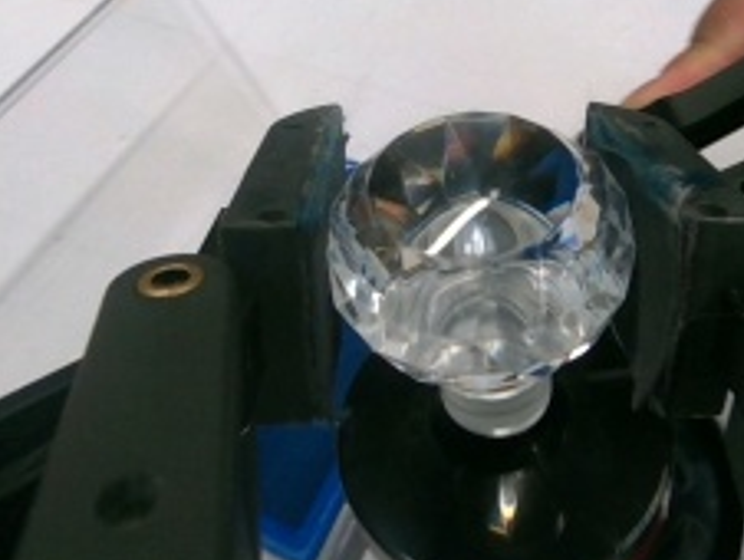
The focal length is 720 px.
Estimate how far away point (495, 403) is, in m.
0.102
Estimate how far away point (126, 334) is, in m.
0.069
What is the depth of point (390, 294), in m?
0.089
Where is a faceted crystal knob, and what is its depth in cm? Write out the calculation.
Pixel: (478, 215)
Edges: (361, 168), (595, 339)
Size in pixels = sqrt((595 - 361)**2 + (339 - 168)**2) = 290 px
Physical size ~ 3.7 cm
Distance = focal length * physical size / size in pixels = 720 * 3.7 / 290 = 9.2 cm
